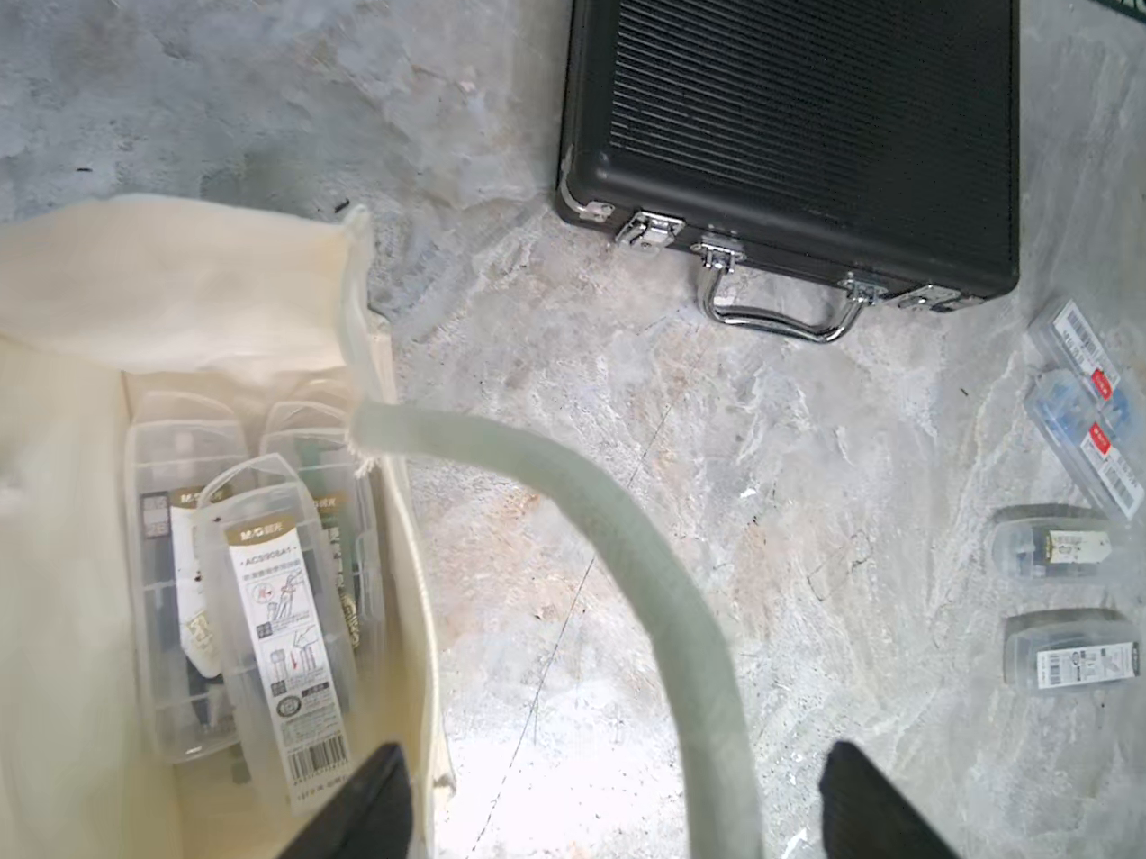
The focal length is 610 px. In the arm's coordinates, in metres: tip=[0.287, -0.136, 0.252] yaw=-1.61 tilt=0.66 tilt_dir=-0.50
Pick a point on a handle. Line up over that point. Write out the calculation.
Handle: at (719, 252)
Spot straight below the gripper: (466, 572)
Offset right in the picture ≈ 0.138 m
Offset up in the picture ≈ 0.172 m
Picture right, in the arm's axes = (cos(yaw), sin(yaw)) = (cos(-1.61), sin(-1.61)) = (-0.039, -0.999)
Picture up, in the arm's axes = (-sin(yaw), cos(yaw)) = (0.999, -0.039)
Move = offset right · picture right + offset up · picture up = 0.138 · (-0.039, -0.999) + 0.172 · (0.999, -0.039) = (0.166, -0.145) m
New position = tip + move = (0.287, -0.136) + (0.166, -0.145) = (0.453, -0.281) m
Length of the move = √(0.166² + (-0.145)²) = 0.220 m
Already lined up (within 0.02 m)? 0.220 ≥ 0.02, so no
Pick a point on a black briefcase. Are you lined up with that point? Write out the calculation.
Black briefcase: at (791, 113)
Spot straight below the gripper: (466, 572)
Offset right in the picture ≈ 0.174 m
Offset up in the picture ≈ 0.247 m
Picture right, in the arm's axes = (cos(yaw), sin(yaw)) = (cos(-1.61), sin(-1.61)) = (-0.039, -0.999)
Picture up, in the arm's axes = (-sin(yaw), cos(yaw)) = (0.999, -0.039)
Move = offset right · picture right + offset up · picture up = 0.174 · (-0.039, -0.999) + 0.247 · (0.999, -0.039) = (0.240, -0.183) m
New position = tip + move = (0.287, -0.136) + (0.240, -0.183) = (0.527, -0.319) m
Length of the move = √(0.240² + (-0.183)²) = 0.302 m
Lined up (within 0.02 m)? 0.302 ≥ 0.02, so no
